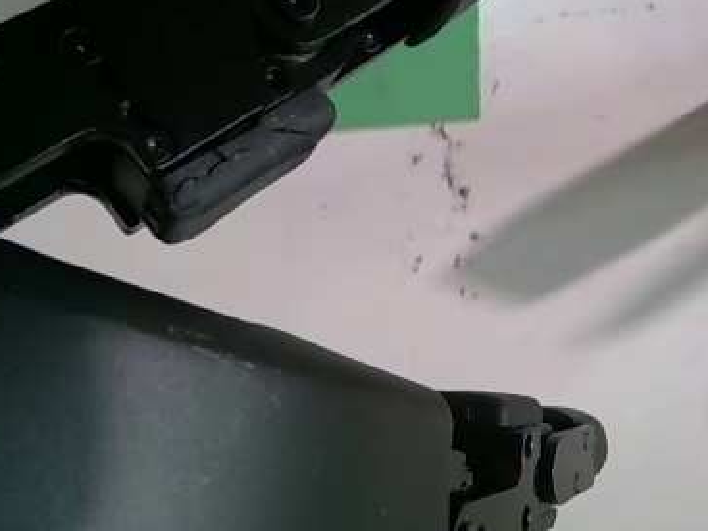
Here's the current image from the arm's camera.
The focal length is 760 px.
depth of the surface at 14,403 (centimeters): 5.7
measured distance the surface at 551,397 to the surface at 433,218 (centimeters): 16.7
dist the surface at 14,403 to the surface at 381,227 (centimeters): 28.4
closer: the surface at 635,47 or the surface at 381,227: surface at 635,47
